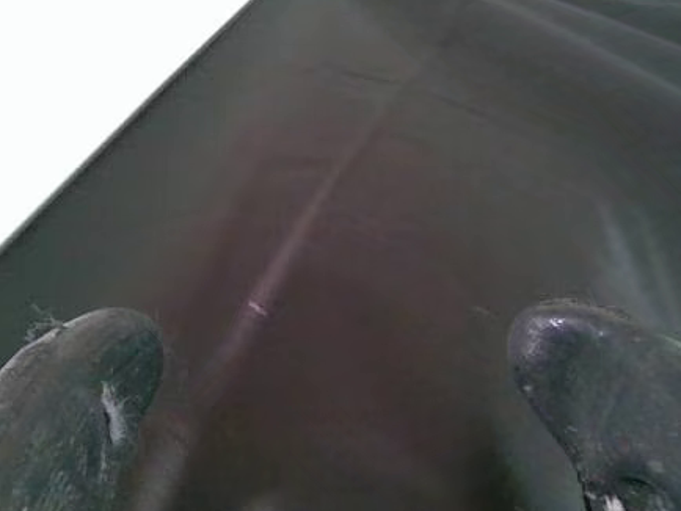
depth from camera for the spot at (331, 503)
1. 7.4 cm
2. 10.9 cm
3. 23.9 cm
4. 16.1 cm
2
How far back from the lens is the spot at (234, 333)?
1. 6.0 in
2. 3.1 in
1
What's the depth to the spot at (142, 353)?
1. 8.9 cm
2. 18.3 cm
1
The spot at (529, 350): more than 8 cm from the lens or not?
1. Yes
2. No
1
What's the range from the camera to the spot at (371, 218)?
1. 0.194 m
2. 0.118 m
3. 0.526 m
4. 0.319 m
1
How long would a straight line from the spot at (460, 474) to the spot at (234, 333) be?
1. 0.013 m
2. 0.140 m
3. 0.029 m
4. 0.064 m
4
